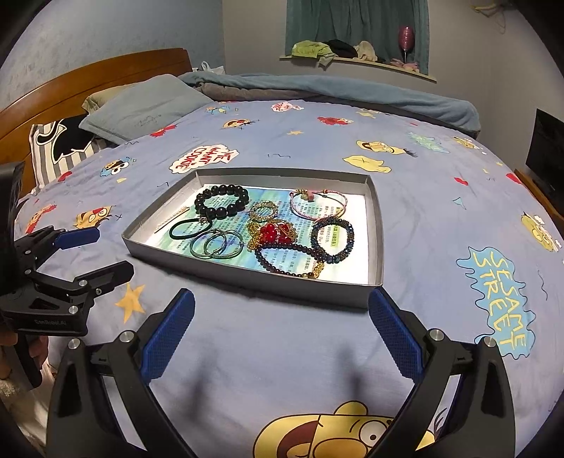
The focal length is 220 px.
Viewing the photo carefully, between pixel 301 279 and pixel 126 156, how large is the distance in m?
0.681

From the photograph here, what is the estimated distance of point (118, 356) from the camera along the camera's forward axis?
0.166ft

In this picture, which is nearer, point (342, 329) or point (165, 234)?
point (342, 329)

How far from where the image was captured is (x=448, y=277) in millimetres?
181

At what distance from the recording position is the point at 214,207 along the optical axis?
0.314m

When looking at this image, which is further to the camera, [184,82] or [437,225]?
[184,82]

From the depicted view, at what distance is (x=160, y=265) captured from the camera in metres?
0.221

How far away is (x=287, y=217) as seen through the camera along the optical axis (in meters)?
0.278

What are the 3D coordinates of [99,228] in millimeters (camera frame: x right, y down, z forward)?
(-305, -4, 276)

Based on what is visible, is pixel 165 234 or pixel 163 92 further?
pixel 163 92

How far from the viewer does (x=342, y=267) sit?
20.6cm

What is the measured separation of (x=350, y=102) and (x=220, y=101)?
0.739 metres

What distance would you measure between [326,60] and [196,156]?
6.533 ft

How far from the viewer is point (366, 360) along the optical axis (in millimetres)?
133

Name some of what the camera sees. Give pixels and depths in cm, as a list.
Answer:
- grey tray [254,278]: 17.8 cm

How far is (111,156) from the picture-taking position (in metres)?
0.561

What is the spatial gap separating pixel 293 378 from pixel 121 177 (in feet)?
1.882

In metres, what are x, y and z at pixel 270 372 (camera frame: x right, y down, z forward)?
(-0.006, 0.105, 0.137)
